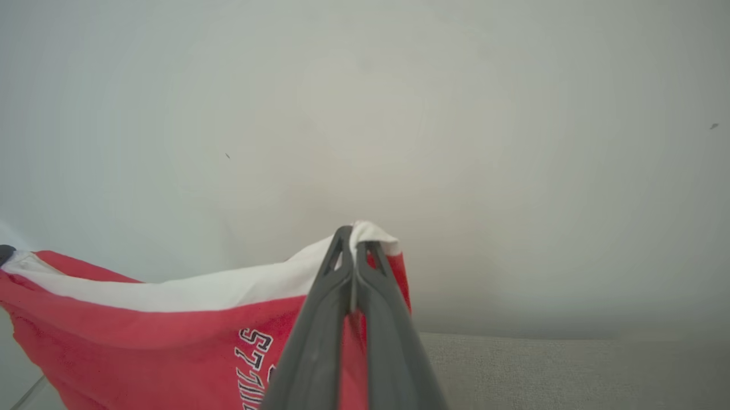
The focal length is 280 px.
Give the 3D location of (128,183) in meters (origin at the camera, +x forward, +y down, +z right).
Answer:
(0.528, -0.084, -0.458)

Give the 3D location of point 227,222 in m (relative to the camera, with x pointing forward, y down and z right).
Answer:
(0.519, -0.008, -0.257)

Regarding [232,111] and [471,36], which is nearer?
[471,36]

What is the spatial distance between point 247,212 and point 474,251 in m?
0.38

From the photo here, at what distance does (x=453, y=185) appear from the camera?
36.2 centimetres

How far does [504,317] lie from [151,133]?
0.65 metres

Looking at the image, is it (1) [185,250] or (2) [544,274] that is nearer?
(2) [544,274]

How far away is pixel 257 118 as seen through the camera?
378 mm

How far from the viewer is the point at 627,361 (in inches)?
11.11

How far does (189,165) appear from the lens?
463mm

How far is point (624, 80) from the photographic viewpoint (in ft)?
0.83

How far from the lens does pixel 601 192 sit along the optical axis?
0.32 meters

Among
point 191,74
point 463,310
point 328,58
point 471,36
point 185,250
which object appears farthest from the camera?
point 185,250

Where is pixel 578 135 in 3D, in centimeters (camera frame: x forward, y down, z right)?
(29.1, -9.7, 22.5)

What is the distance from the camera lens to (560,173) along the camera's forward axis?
1.044 feet

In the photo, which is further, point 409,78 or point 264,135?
point 264,135

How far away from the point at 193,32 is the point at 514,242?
49.4 cm

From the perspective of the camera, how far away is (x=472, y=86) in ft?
0.95

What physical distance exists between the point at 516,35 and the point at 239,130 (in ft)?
1.16

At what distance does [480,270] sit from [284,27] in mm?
410

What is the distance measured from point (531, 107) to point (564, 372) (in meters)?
0.28

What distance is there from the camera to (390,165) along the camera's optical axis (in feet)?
1.21

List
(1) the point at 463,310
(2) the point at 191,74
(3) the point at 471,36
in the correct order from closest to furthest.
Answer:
(3) the point at 471,36 < (2) the point at 191,74 < (1) the point at 463,310
